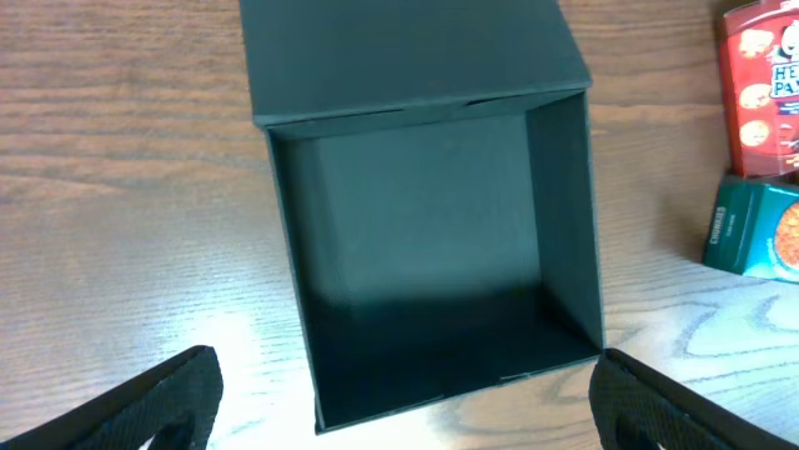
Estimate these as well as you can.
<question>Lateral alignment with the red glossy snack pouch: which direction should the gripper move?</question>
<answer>right</answer>
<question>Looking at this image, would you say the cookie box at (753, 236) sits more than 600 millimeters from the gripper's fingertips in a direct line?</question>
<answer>no</answer>
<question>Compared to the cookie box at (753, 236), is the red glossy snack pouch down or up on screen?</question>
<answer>up</answer>
